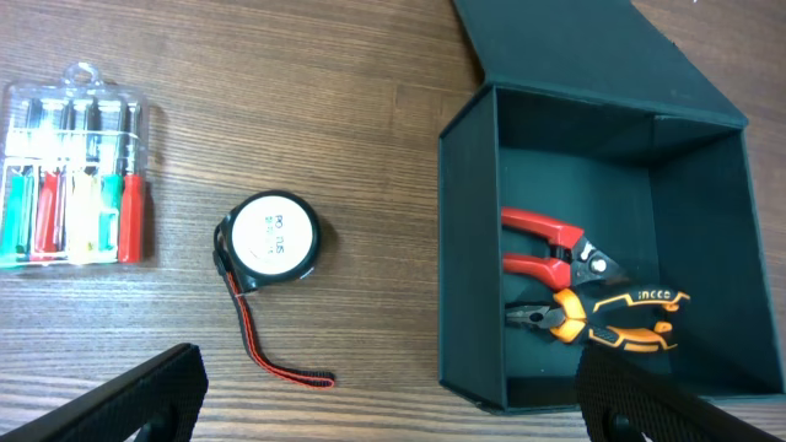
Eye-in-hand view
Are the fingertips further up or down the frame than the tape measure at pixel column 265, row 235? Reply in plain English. The fingertips are further down in the frame.
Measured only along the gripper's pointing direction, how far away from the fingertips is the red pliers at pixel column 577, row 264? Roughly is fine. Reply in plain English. The red pliers at pixel column 577, row 264: 18 centimetres.
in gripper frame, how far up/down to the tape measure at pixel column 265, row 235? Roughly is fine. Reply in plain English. It's 3 centimetres down in the gripper's frame.
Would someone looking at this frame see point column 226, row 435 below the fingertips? Yes.
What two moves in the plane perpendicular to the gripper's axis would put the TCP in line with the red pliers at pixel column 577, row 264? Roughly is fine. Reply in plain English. Go 14 centimetres to the right and 9 centimetres down.
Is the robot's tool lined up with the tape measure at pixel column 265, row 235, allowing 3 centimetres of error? No
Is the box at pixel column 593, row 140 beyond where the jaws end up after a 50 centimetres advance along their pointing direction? No
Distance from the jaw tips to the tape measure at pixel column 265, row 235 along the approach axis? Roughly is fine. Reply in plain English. 13 centimetres along the approach axis.
